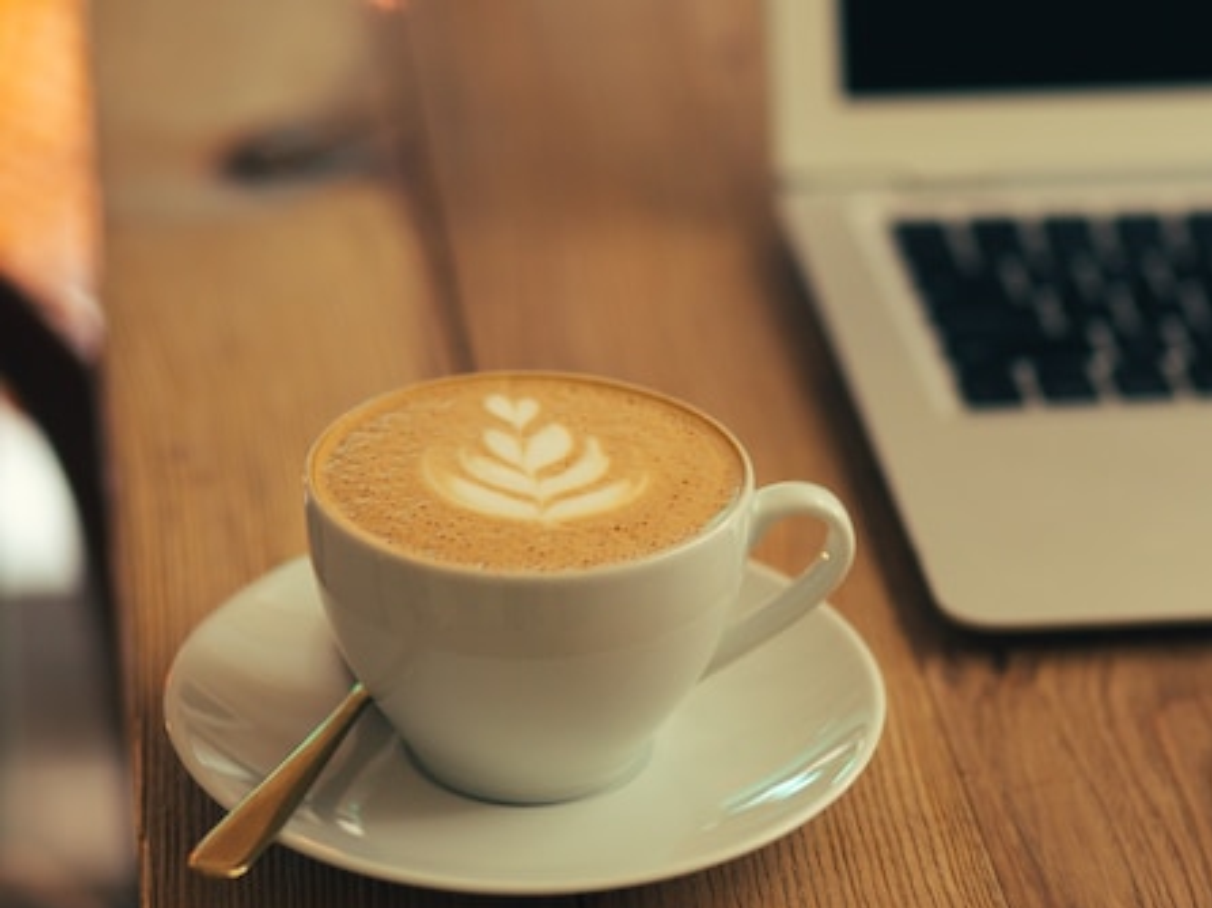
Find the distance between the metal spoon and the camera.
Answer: 70.9 centimetres.
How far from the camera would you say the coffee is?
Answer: 73.2 centimetres.
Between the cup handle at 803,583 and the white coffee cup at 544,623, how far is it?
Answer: 7.8 centimetres.
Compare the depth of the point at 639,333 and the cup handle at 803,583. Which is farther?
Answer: The point at 639,333.
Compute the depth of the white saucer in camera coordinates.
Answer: 71.8 centimetres.
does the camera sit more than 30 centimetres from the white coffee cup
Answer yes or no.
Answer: Yes.
